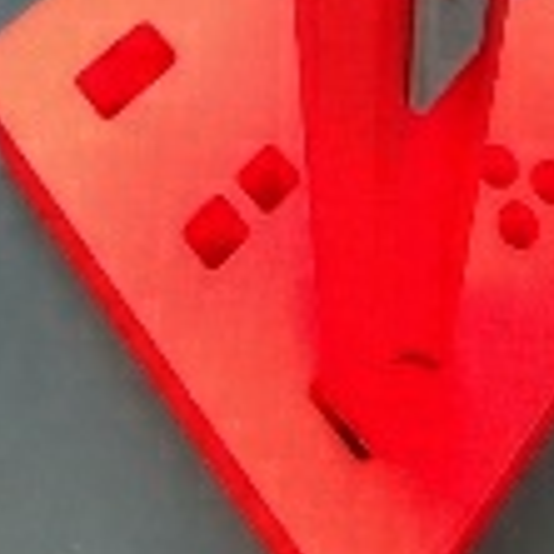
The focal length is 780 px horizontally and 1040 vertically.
Please give distance of the point at column 381, row 466 from the point at column 471, row 301.
1) 52 mm 2) 209 mm 3) 104 mm
Answer: 1
Check which of the point at column 471, row 301 and the point at column 376, row 381 is farther from the camera.
1) the point at column 471, row 301 2) the point at column 376, row 381
Answer: 1
The point at column 381, row 466 is less than 400 mm from camera, true?
1) Yes 2) No
Answer: 1
Given the point at column 187, row 162 and the point at column 441, row 47, return the one farther from the camera.
1) the point at column 441, row 47 2) the point at column 187, row 162
Answer: 2
how far away is the point at column 102, row 421 from the camera in this shot
1) 156 mm 2) 301 mm
Answer: 2
